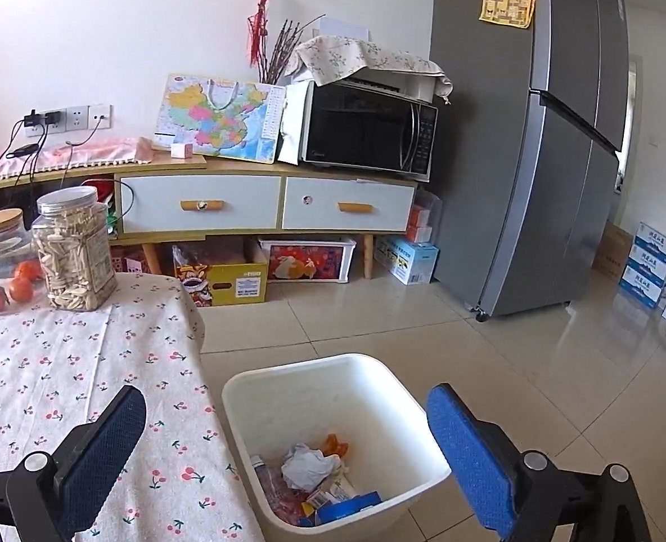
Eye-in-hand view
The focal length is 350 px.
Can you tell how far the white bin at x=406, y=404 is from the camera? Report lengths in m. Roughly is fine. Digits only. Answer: 0.41
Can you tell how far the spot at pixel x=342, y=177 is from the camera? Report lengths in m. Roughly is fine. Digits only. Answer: 1.08
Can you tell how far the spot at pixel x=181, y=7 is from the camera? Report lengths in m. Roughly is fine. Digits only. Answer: 0.85
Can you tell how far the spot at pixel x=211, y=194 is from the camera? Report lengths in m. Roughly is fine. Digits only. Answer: 0.94
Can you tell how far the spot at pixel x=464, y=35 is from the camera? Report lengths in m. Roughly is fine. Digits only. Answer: 1.07
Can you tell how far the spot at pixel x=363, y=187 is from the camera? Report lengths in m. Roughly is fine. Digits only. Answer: 1.12
